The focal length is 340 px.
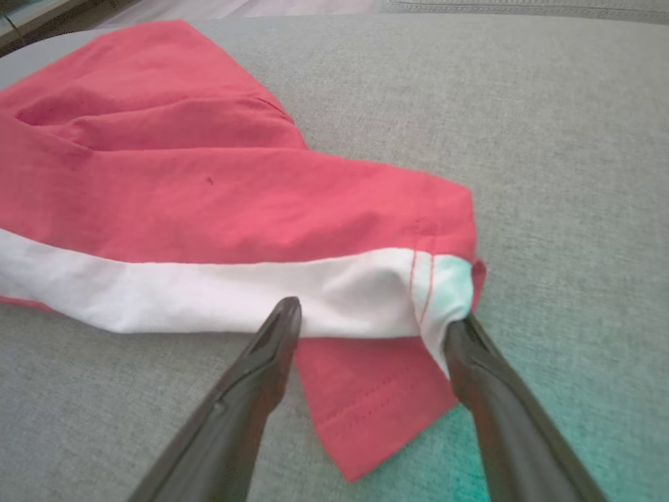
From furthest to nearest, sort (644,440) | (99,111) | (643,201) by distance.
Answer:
(99,111), (643,201), (644,440)

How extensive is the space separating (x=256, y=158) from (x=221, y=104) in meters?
0.029

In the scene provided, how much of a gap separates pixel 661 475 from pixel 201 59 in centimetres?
25.0

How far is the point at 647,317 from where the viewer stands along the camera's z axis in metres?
0.100

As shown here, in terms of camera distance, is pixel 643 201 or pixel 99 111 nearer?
pixel 643 201

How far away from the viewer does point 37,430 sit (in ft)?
0.418

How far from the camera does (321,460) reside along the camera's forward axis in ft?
0.326

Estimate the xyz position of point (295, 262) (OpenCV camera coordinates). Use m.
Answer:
(-0.013, 0.004, 0.114)

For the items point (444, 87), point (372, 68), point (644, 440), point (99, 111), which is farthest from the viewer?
point (372, 68)

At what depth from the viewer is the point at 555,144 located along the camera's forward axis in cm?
15.2

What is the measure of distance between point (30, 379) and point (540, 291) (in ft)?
0.650

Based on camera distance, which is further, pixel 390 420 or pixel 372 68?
pixel 372 68

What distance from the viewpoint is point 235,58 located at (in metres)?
0.267

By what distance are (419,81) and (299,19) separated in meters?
0.176

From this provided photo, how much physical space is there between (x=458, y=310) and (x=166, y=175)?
0.404 ft

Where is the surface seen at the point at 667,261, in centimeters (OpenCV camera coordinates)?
(11.8, 0.3, 10.9)

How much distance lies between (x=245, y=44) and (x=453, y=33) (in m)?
0.158

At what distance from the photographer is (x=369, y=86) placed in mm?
206

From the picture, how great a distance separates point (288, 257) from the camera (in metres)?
0.115

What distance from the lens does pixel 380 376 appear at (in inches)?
4.03

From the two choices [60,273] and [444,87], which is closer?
[60,273]

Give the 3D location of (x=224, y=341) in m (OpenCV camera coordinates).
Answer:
(-0.040, 0.033, 0.127)

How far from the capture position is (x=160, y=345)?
13.2 centimetres
